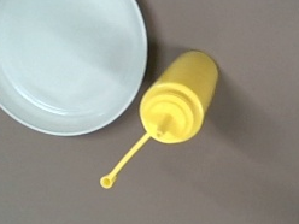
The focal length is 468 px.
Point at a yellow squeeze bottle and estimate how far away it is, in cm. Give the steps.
Position in the image: (178, 99)
Endpoints: (138, 112), (191, 138)
Size in pixels = √((191 - 138)² + (138 - 112)²) = 59 px
True size ≈ 4.2 cm
Distance from the camera = focal length × true size / size in pixels = 468 × 4.2 / 59 = 33.3 cm
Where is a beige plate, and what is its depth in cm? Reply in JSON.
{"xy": [57, 38], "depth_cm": 49.7}
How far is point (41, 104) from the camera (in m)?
0.514
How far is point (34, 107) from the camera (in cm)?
51.4
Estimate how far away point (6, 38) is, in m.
0.507
